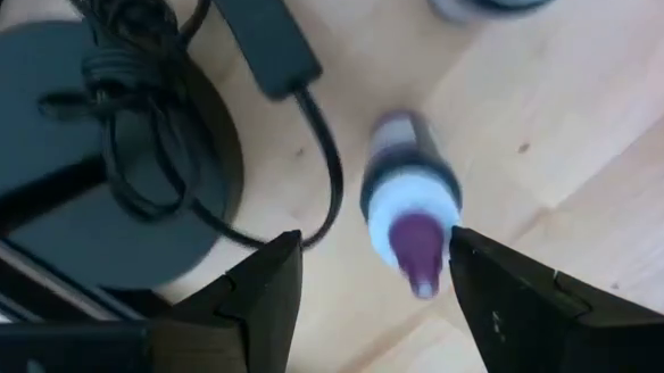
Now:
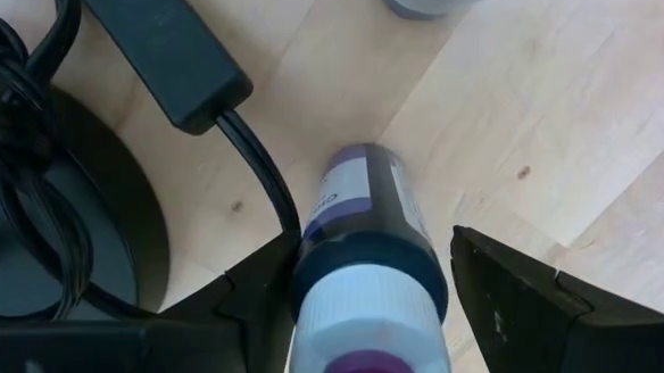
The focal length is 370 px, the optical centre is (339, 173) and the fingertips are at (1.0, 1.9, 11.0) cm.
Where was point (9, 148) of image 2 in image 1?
[162, 94]
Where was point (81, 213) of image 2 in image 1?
[191, 144]
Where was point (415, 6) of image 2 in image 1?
[455, 13]
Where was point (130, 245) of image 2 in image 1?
[222, 171]
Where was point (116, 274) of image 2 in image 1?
[212, 194]
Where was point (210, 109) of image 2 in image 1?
[289, 86]
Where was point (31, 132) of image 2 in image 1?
[177, 84]
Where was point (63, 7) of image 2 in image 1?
out of view
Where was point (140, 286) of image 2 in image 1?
[226, 204]
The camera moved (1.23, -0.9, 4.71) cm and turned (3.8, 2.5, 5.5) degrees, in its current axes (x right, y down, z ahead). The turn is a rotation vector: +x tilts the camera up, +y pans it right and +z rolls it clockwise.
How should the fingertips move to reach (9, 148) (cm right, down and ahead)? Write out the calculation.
Match in image 1: (162, 94)
Lens distortion: small
Corrected for the turn = (162, 94) rotated by (-3.8, -2.5, -5.5) degrees = (138, 136)
Shift in x = 138 - 9 = 129 px
Pixels from centre = 138 - 339 = -201 px
Depth = (focal length * move right - pixels from centre * move ahead) / shift = (370 * 1.23 - (-201) * 4.71) / 129 = (455.1 - (-946.71)) / 129 = 1401.81 / 129 = 10.9 cm
Right of the camera ≈ -9.9 cm
Down from the camera ≈ -0.7 cm
Offset = (right, down, depth) - fingertips = (-9.9, -0.7, 10.9) - (1.0, 1.9, 11.0) = (-10.9, -2.6, -0.1) cm
Between the fingers? no
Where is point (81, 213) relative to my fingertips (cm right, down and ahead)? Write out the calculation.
Match in image 1: (191, 144)
Lens distortion: small
Corrected for the turn = (191, 144) rotated by (-3.8, -2.5, -5.5) degrees = (171, 184)
Shift in x = 171 - 81 = 90 px
Pixels from centre = 171 - 339 = -168 px
Depth = (focal length * move right - pixels from centre * move ahead) / shift = (370 * 1.23 - (-168) * 4.71) / 90 = (455.1 - (-791.28)) / 90 = 1246.38 / 90 = 13.8 cm
Right of the camera = (x - centre x) * depth / focal length = (81 - 339) * 13.8 / 370 = -9.6 cm
Down from the camera = (y - centre y) * depth / focal length = (213 - 173) * 13.8 / 370 = 1.5 cm
Offset = (right, down, depth) - fingertips = (-9.6, 1.5, 13.8) - (1.0, 1.9, 11.0) = (-10.6, -0.4, 2.8) cm
Between the fingers? no
